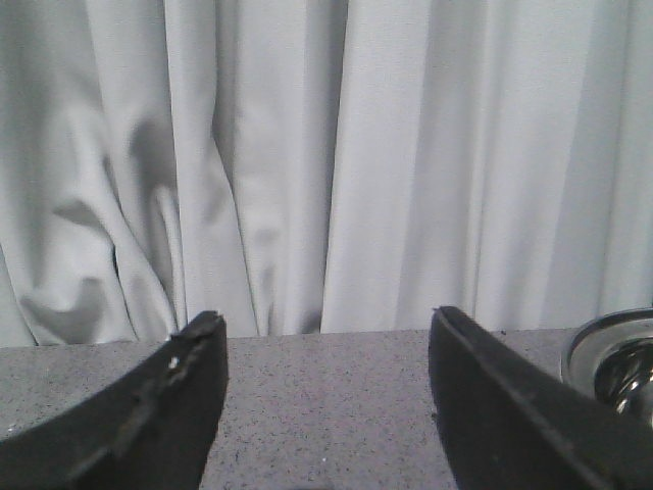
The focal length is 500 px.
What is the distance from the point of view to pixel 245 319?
57.6 cm

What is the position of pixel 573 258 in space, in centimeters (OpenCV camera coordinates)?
(28.0, 3.9, 57.6)

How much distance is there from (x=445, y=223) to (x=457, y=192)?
3.6 cm

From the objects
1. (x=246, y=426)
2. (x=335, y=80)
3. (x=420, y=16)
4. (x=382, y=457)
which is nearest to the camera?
(x=382, y=457)

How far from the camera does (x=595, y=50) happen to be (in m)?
0.501

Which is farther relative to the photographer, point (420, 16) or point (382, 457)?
point (420, 16)

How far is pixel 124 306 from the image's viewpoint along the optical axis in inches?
21.76

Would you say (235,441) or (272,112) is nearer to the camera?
(235,441)

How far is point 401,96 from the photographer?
1.645 ft

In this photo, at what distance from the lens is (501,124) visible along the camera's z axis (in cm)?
54.1

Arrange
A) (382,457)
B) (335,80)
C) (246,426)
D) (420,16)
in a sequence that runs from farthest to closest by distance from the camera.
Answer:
(335,80) > (420,16) > (246,426) > (382,457)

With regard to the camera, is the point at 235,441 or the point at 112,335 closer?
the point at 235,441

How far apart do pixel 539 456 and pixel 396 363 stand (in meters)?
0.473

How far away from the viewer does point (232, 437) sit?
41.1 centimetres

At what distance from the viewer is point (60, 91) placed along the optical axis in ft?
1.807

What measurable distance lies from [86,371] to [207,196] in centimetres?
21.0

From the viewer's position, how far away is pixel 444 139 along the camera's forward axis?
1.763ft

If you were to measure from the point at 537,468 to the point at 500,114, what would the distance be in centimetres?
51.8

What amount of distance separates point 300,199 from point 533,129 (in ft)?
0.836

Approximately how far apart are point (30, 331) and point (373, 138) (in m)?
0.420

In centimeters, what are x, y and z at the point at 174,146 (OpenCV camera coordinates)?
(-15.3, -7.8, 50.6)

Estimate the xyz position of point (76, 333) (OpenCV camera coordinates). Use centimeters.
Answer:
(-27.5, 11.9, 55.5)

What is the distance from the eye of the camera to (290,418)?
0.437 metres
